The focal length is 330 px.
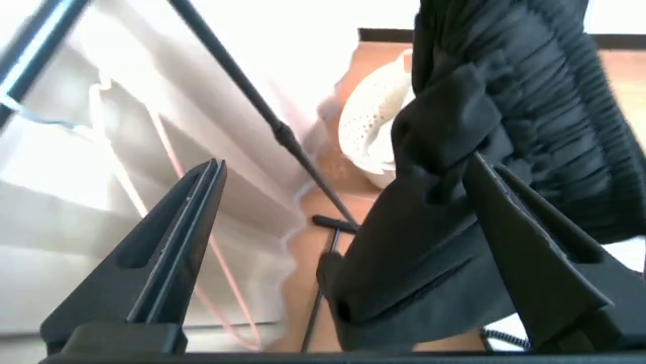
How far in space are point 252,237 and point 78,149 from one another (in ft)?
2.278

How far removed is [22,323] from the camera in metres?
0.510

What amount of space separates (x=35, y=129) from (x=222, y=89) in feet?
1.491

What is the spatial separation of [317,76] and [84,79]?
97.9cm

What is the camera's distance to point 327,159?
158.7 cm

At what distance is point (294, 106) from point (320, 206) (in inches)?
18.91

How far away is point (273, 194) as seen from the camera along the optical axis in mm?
1176

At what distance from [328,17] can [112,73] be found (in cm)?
103.5

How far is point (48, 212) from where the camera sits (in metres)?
0.526

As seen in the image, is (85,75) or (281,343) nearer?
(85,75)

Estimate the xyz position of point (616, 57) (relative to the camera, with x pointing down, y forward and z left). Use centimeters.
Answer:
(-51.7, 131.1, -118.3)

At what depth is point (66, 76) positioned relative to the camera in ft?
1.637

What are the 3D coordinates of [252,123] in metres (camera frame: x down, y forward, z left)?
(-0.193, 1.033, 0.215)

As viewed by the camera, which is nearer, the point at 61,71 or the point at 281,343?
the point at 61,71

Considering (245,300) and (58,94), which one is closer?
(58,94)

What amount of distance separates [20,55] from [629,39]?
1.880 meters

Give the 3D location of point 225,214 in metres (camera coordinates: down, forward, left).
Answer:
(0.095, 1.067, 0.310)

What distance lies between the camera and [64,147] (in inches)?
20.81

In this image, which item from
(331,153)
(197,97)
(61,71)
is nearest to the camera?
(61,71)

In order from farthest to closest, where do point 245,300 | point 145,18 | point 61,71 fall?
point 245,300, point 145,18, point 61,71

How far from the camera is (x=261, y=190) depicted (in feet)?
3.548

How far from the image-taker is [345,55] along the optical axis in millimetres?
1643

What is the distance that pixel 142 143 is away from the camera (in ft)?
2.180
